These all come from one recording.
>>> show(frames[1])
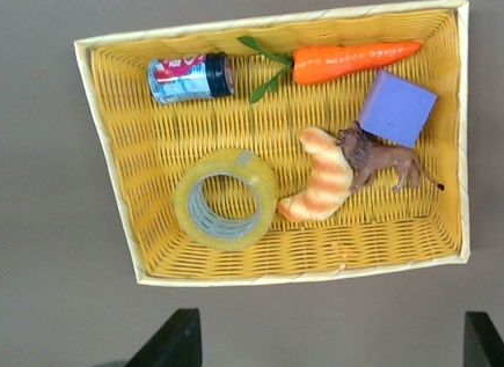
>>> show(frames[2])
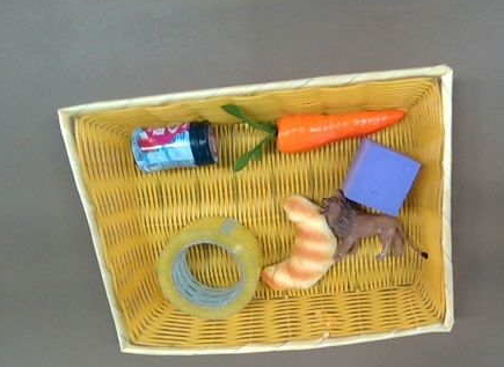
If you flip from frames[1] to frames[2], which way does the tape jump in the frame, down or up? down
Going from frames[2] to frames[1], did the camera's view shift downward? yes
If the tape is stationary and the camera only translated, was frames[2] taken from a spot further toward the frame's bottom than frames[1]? no
